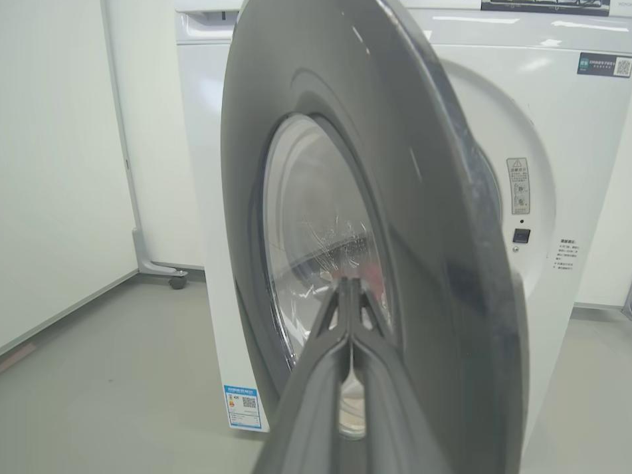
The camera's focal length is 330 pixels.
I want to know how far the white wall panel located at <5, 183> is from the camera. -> About 80.6 centimeters
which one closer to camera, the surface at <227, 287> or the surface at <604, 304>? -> The surface at <227, 287>
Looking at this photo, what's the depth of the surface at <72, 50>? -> About 95.1 centimeters
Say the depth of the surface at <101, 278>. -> About 113.2 centimeters
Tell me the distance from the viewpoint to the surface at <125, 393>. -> About 78.7 centimeters
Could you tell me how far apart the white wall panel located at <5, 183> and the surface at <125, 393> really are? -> About 57.4 centimeters
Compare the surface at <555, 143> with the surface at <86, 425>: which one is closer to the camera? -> The surface at <555, 143>
